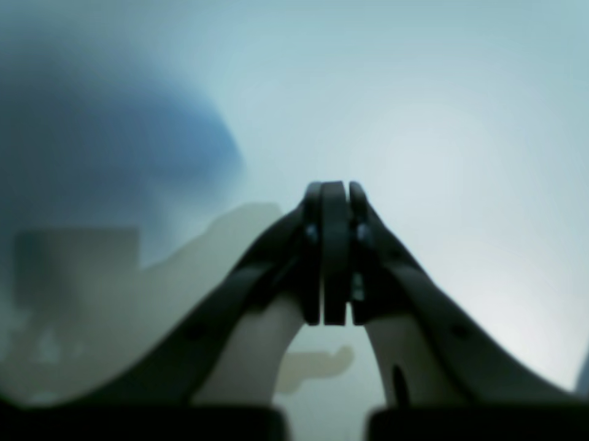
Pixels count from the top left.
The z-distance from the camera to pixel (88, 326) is 18.7 centimeters.
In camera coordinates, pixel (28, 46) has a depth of 17.7 centimeters.
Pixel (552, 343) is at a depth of 17.8 centimeters.
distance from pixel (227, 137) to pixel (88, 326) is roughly 12.3 centimeters
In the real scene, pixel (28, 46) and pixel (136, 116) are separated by 5.9 centimeters, point to point.
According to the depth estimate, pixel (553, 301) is 17.7 centimeters from the camera.
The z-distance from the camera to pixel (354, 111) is 17.8 centimeters.
